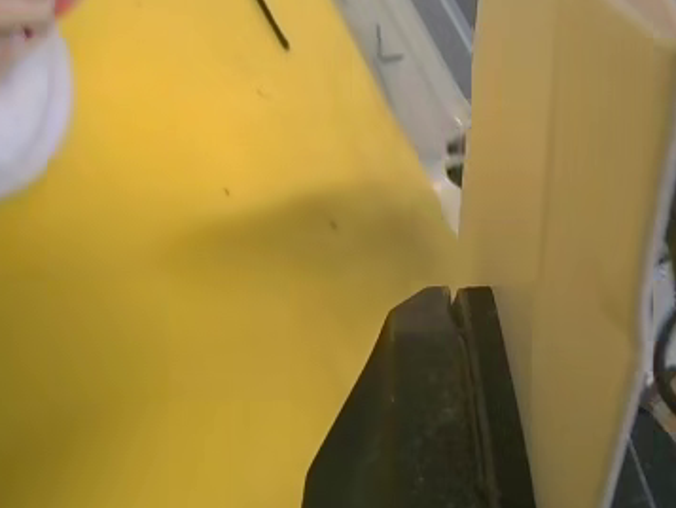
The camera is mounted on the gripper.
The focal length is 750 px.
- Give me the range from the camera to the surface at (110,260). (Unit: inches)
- 8.3 inches
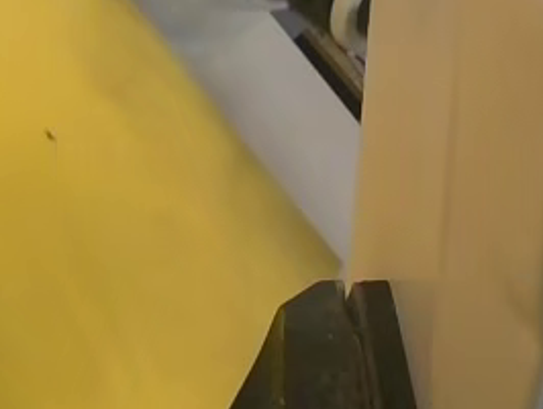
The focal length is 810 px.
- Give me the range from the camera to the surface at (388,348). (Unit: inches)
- 2.8 inches
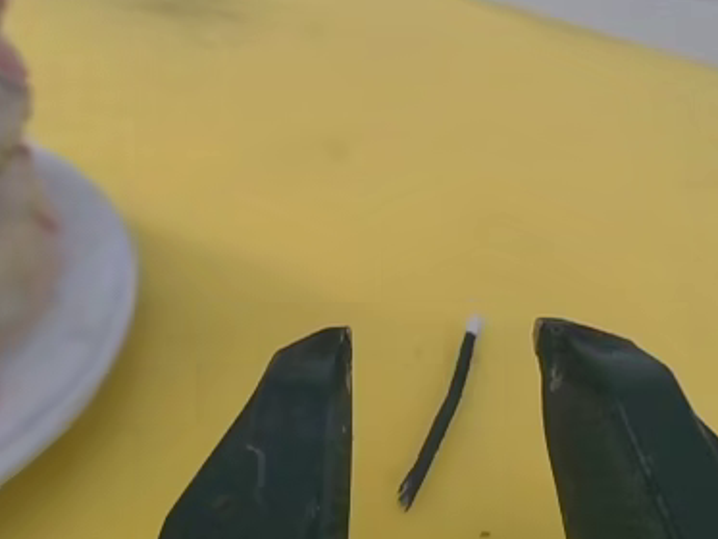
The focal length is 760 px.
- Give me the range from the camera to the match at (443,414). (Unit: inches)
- 5.5 inches
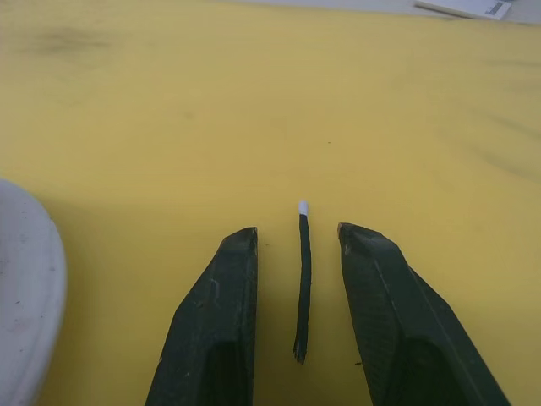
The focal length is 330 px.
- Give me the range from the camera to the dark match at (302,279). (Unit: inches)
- 3.8 inches
